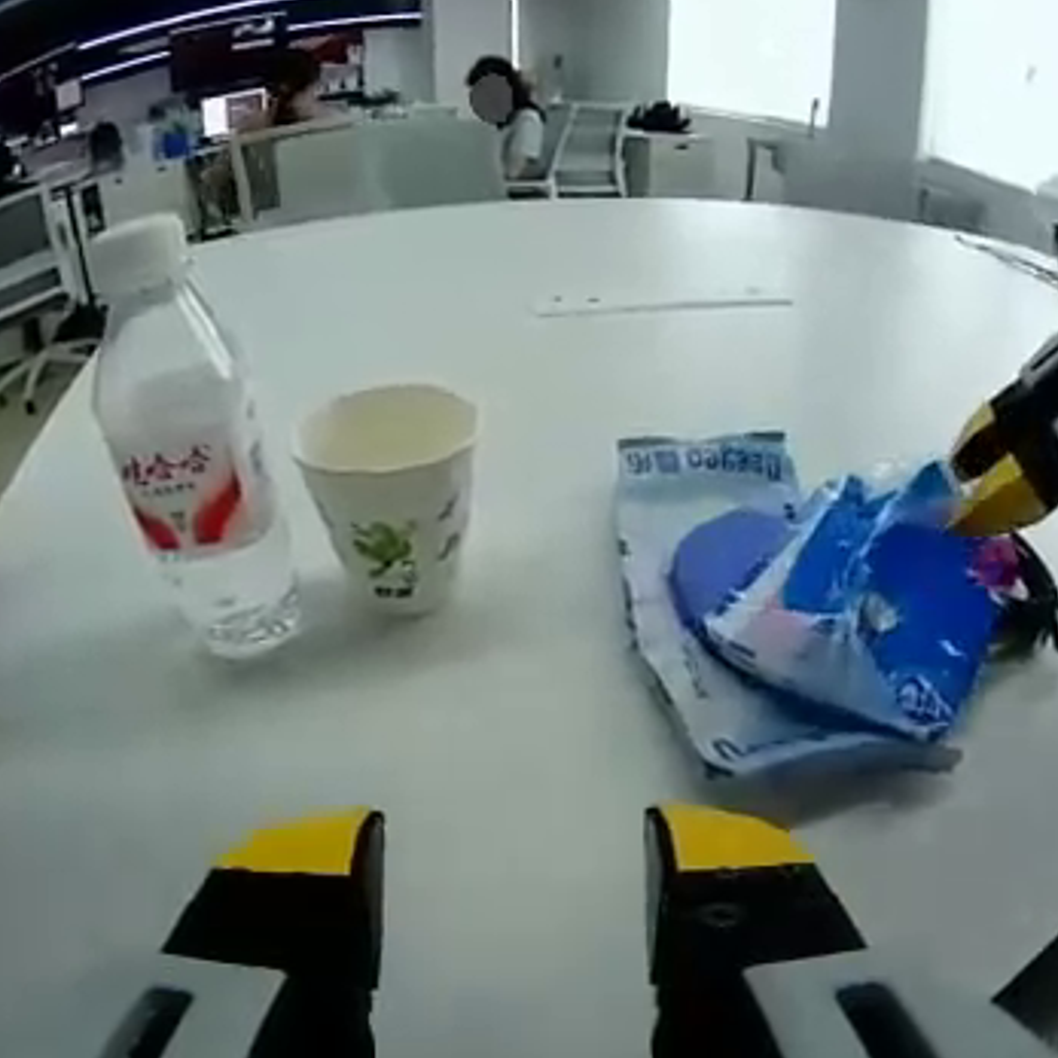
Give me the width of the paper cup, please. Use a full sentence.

The physical width of the paper cup comes out to 0.061 m.

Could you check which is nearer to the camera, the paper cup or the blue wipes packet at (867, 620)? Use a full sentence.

In the depth comparison of the paper cup and the blue wipes packet at (867, 620), the closer one is the blue wipes packet.

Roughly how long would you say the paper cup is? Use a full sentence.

The overall length of the paper cup works out to 0.091 m.

